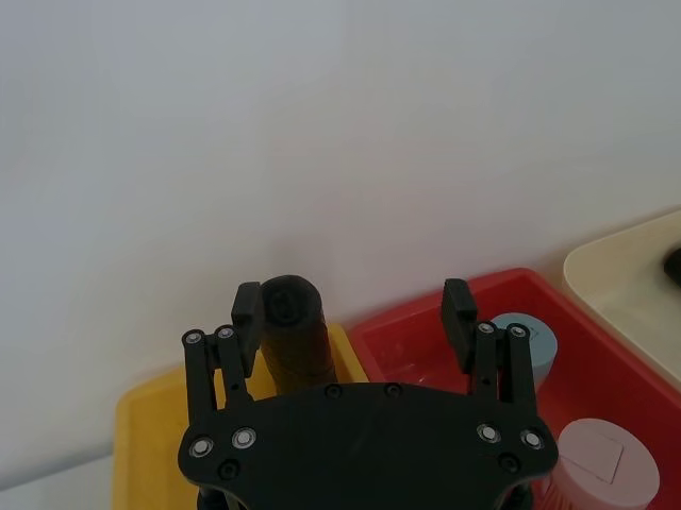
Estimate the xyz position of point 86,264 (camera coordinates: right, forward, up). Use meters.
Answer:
(-0.150, 0.246, -0.005)

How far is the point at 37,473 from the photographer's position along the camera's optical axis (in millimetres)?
341

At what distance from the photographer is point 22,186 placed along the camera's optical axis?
0.681 feet

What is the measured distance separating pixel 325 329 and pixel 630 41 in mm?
297

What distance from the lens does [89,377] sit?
0.298m

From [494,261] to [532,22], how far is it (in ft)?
0.620

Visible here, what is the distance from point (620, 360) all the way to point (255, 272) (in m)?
0.270

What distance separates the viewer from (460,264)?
1.167 feet

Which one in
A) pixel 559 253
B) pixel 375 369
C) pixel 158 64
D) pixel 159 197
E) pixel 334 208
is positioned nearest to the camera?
pixel 158 64

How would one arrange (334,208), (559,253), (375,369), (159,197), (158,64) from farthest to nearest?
(559,253) > (375,369) > (334,208) > (159,197) > (158,64)

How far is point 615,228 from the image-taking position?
417 mm

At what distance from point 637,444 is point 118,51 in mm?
337

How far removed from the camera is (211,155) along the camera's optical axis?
0.229 m

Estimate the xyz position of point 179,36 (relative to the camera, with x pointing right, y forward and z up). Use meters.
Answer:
(-0.075, 0.194, 0.103)

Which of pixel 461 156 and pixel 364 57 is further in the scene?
pixel 461 156

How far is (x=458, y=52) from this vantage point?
254mm

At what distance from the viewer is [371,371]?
0.327 meters

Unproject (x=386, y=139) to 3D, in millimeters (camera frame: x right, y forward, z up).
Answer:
(30, 267, 74)

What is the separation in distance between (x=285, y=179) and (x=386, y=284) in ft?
0.433

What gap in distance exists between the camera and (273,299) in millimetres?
247

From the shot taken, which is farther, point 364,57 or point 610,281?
point 610,281

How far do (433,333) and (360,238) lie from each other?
0.427 ft

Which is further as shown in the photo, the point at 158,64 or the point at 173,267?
the point at 173,267
